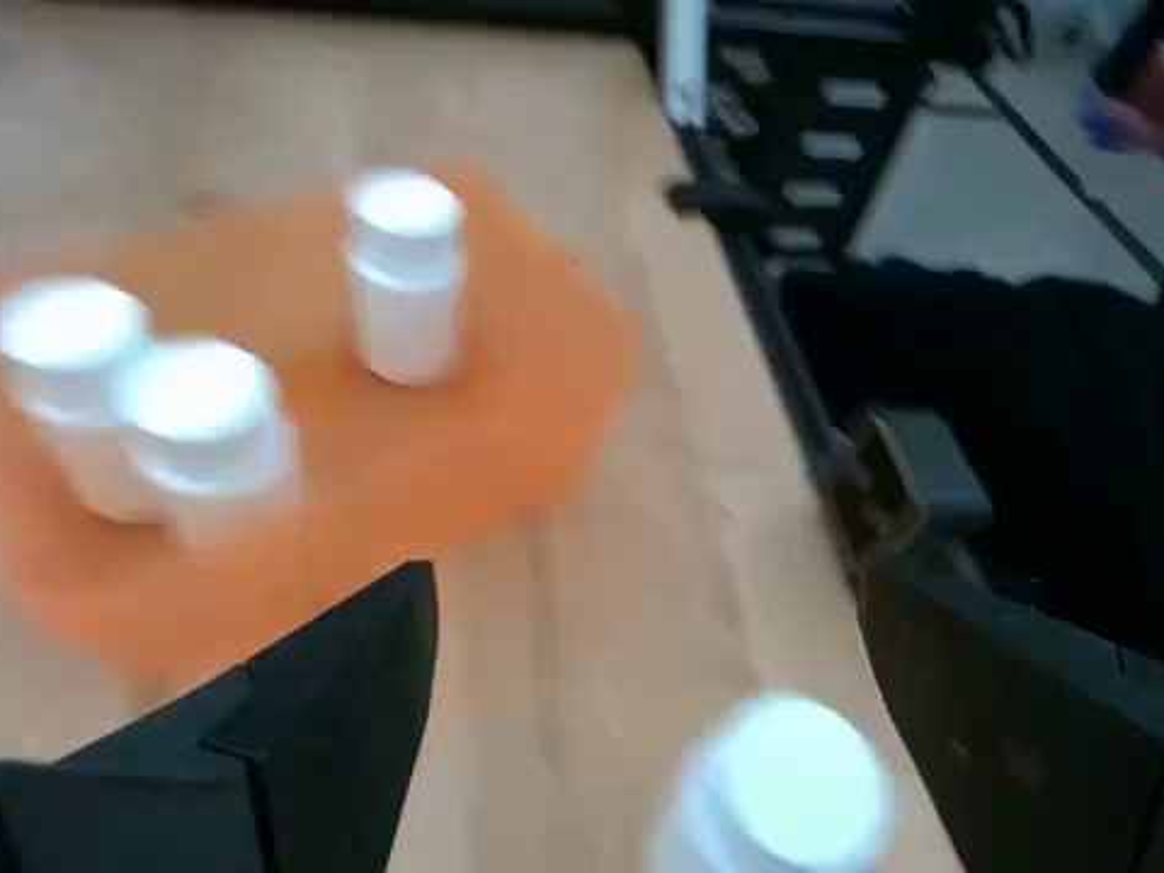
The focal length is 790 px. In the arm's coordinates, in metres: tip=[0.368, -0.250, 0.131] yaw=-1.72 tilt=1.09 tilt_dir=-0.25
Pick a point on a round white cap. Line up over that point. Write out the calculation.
Round white cap: pixel (66, 328)
Going straight down, the gripper lands at: (522, 845)
Gap right in the picture ≈ -0.137 m
Gap up in the picture ≈ 0.106 m
Picture right, in the arm's axes = (cos(yaw), sin(yaw)) = (cos(-1.72), sin(-1.72)) = (-0.149, -0.989)
Picture up, in the arm's axes = (-sin(yaw), cos(yaw)) = (0.989, -0.149)
Move = gap right × picture right + gap up × picture up = -0.137 × (-0.149, -0.989) + 0.106 × (0.989, -0.149) = (0.125, 0.120) m
New position = tip + move = (0.368, -0.250) + (0.125, 0.120) = (0.493, -0.130) m
Length of the move = √(0.125² + 0.120²) = 0.173 m
Lined up already (within 0.02 m)? 0.173 ≥ 0.02, so no
